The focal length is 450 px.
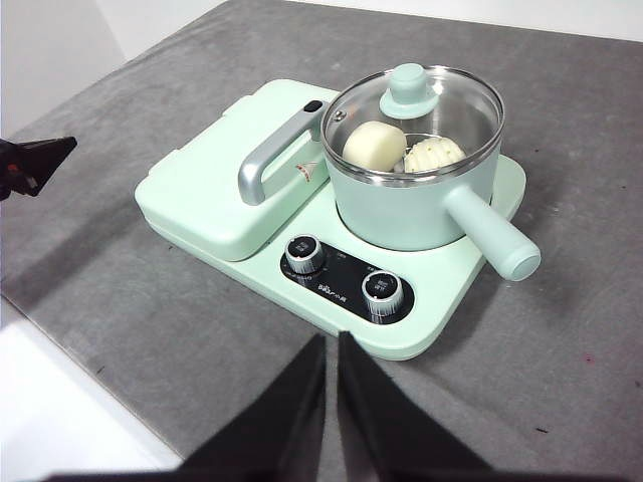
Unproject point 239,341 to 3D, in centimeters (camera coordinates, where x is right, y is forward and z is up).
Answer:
(-8.8, 44.2, -10.0)

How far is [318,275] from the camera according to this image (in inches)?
16.05

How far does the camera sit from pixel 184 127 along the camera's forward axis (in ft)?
2.348

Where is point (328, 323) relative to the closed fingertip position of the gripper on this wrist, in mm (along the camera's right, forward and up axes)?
(-2, 258, -41)

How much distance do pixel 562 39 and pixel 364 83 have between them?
45.3cm

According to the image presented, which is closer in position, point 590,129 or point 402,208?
point 402,208

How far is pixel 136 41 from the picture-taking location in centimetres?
142.0

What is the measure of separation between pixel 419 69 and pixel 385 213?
4.69 inches

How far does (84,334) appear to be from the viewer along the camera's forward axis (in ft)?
1.572

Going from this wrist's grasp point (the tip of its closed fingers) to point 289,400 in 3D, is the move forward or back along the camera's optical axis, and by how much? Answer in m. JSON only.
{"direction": "back", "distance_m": 0.037}

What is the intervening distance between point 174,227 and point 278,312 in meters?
0.138

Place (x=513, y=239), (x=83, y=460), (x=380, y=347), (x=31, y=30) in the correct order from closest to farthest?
(x=513, y=239), (x=380, y=347), (x=83, y=460), (x=31, y=30)

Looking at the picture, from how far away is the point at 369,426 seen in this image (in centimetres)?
7.7

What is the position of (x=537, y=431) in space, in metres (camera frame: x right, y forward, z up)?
(0.158, 0.348, -0.147)

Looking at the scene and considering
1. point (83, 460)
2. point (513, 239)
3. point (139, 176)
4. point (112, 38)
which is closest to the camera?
point (513, 239)

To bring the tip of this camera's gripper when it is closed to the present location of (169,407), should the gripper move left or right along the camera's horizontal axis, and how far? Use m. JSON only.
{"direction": "left", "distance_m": 0.145}

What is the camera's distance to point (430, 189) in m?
0.354

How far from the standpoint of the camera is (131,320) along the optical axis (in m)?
0.480

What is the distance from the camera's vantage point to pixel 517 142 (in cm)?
56.6

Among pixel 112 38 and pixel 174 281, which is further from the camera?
pixel 112 38

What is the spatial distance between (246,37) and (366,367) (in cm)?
91.8

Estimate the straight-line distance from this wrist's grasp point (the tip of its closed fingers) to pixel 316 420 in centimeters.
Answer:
2.5

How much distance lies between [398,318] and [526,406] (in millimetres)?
122

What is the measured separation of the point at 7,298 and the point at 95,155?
0.863 ft

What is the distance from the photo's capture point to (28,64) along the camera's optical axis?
1.269 m

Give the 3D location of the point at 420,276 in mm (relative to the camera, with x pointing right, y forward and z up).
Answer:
(79, 392, -32)
